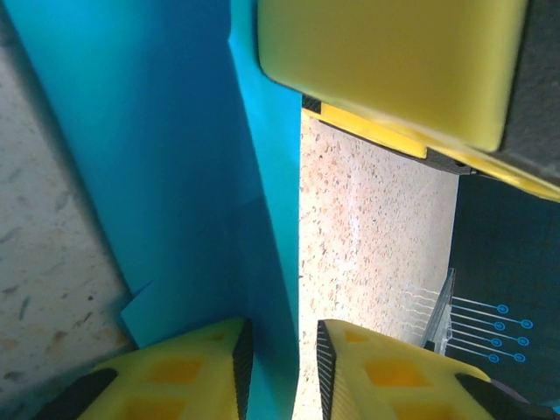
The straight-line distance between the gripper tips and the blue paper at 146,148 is 60 millimetres.
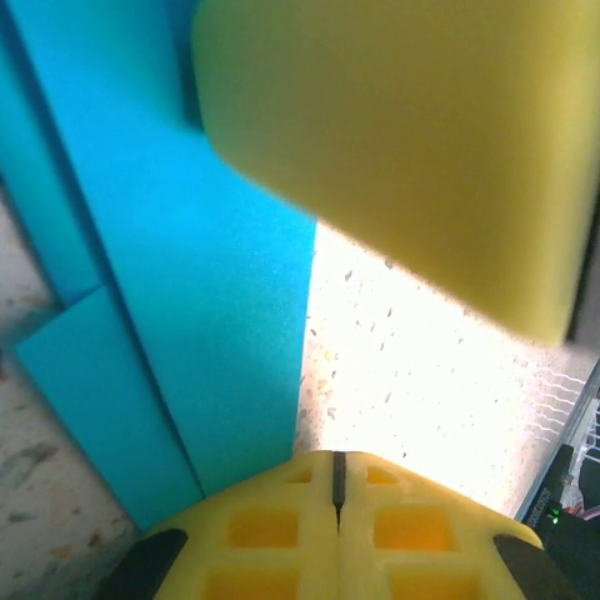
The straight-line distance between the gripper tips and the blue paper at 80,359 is 59 millimetres.
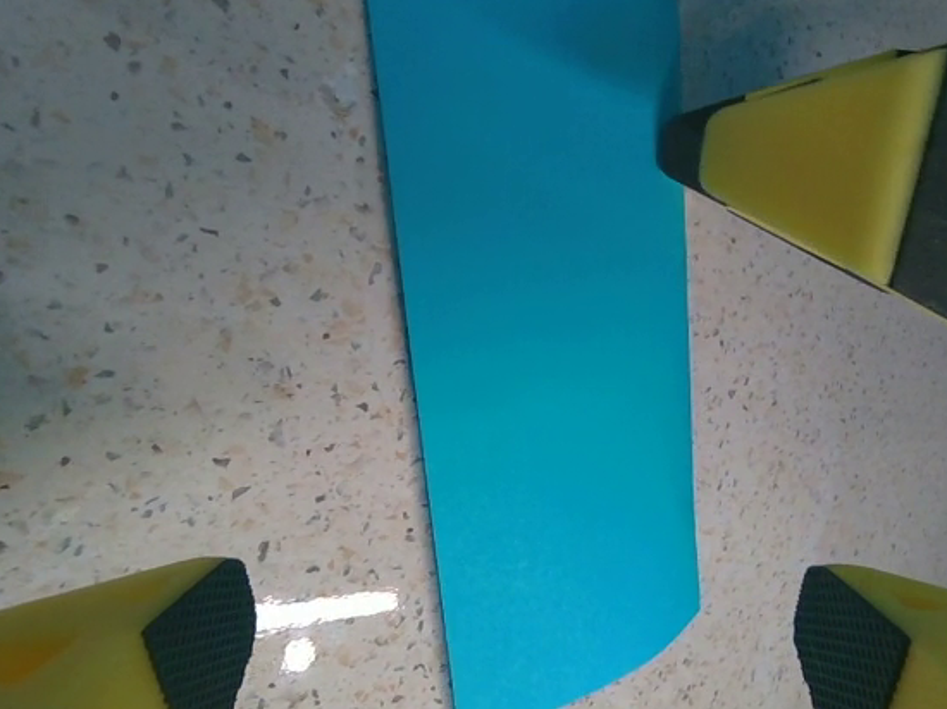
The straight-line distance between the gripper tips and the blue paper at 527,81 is 116 millimetres.
